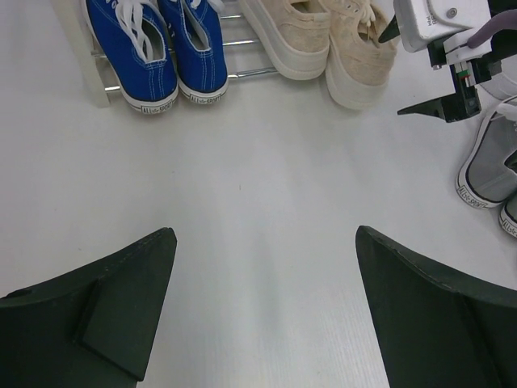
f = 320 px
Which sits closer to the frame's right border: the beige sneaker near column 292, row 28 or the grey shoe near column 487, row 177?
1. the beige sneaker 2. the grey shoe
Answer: 2
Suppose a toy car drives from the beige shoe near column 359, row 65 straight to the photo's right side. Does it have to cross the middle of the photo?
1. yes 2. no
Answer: 2
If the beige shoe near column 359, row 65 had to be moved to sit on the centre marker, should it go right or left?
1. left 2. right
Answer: 1
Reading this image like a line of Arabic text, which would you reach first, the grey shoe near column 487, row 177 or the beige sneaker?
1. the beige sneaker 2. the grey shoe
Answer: 2
